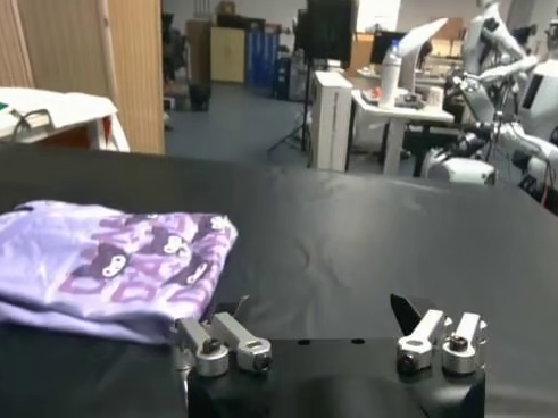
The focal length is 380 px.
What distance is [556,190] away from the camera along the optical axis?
180.1 cm

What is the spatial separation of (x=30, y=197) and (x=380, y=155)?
10.896 ft

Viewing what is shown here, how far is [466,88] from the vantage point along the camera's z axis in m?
2.474

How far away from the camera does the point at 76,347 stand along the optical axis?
320 mm

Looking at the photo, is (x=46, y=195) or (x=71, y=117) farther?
(x=71, y=117)

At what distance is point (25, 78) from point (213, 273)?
251.2 cm

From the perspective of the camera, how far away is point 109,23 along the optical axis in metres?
2.130

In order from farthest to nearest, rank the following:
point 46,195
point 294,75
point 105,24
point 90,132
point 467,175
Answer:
point 294,75 > point 467,175 > point 105,24 > point 90,132 > point 46,195

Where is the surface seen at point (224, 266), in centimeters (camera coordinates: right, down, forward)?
(-6.2, 6.7, 43.8)

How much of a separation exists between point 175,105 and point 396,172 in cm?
417.4

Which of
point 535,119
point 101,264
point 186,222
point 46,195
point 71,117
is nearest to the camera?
point 101,264

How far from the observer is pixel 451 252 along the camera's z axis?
0.487m

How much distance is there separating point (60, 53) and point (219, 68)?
572.5 centimetres

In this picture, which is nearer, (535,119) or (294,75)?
(535,119)

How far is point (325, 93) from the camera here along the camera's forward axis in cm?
136.0

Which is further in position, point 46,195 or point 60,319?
point 46,195

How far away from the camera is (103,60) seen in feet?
7.142

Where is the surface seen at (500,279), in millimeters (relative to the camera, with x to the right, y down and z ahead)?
(269, 86, 433)

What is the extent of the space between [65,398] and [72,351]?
0.045m

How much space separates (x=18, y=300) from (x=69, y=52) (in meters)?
2.296

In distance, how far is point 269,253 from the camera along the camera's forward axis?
1.535 feet

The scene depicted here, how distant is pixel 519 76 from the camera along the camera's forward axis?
1.906 meters

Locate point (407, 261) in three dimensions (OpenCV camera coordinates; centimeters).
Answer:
(16.3, 6.7, 46.2)
